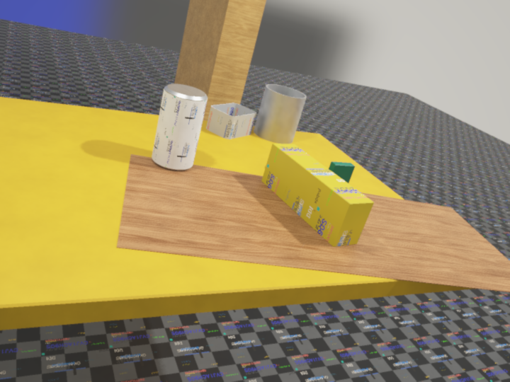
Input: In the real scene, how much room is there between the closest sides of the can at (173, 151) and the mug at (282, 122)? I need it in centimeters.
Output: 25.2
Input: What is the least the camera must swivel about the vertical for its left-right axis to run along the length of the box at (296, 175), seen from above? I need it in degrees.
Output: 59
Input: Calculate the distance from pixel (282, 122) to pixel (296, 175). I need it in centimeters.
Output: 28.7
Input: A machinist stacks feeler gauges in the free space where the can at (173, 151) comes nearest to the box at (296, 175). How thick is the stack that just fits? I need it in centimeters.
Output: 11.7
